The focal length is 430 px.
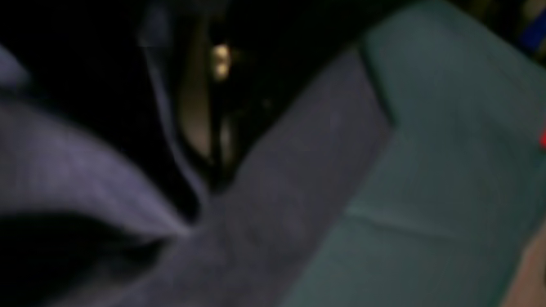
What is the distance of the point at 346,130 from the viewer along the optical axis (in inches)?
12.83

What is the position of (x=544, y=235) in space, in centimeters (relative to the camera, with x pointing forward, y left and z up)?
(61.1, -31.0, -9.4)

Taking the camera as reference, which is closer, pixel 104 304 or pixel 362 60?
pixel 104 304

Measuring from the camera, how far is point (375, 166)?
36.8 cm

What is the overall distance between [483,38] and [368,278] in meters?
0.218

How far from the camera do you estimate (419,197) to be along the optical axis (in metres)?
0.420

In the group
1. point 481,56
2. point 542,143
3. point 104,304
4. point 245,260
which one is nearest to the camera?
point 104,304

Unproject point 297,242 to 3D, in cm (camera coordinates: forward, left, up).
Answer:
(33.1, -1.7, -6.4)

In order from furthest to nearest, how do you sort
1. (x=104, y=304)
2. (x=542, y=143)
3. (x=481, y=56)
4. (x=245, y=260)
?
(x=542, y=143) > (x=481, y=56) > (x=245, y=260) > (x=104, y=304)

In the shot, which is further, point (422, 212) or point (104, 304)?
point (422, 212)

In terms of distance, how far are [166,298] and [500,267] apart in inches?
16.96

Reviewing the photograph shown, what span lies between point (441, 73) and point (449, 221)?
0.510 ft

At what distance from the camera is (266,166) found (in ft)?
0.933

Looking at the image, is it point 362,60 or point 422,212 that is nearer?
point 362,60

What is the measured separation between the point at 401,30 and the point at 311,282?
0.656 ft

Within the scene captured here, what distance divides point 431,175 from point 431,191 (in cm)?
1.7

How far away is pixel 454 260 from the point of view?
497 millimetres

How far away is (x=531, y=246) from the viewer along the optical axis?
1.964 ft

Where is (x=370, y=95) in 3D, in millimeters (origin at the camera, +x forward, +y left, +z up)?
(330, -67, 41)

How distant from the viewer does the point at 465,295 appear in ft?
1.765

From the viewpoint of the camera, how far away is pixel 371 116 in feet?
1.110

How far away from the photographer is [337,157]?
1.082ft

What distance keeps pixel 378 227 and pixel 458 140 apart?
0.348 feet
